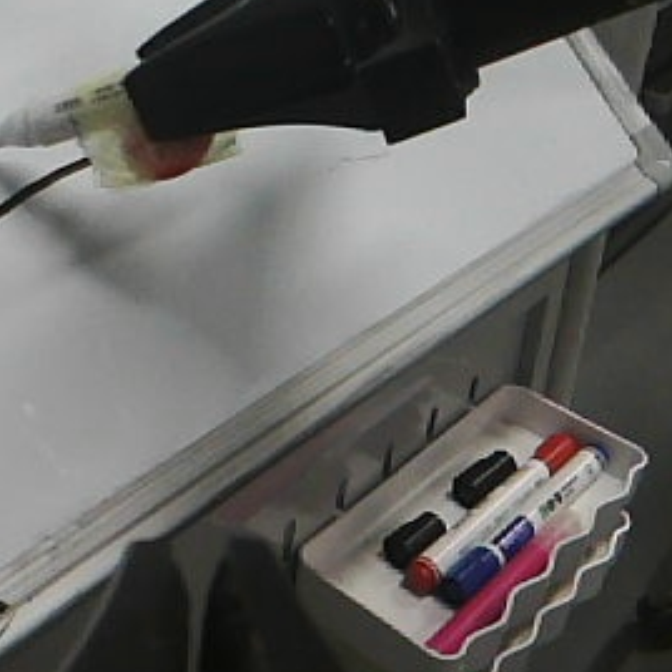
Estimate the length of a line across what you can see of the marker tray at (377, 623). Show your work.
Real span ≈ 10.7 cm
Edges: (403, 466), (561, 624)
Span in the image = √((561 - 403)² + (624 - 466)²) = 223 px
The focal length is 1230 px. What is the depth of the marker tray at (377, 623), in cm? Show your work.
Depth = focal length × real span / span in the image = 1230 × 10.7 / 223 = 59.0 cm
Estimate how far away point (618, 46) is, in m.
0.65
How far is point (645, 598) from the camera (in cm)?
153.5
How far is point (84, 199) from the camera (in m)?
0.40
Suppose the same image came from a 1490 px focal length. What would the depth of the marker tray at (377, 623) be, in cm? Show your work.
Depth = focal length × real span / span in the image = 1490 × 10.7 / 223 = 71.5 cm
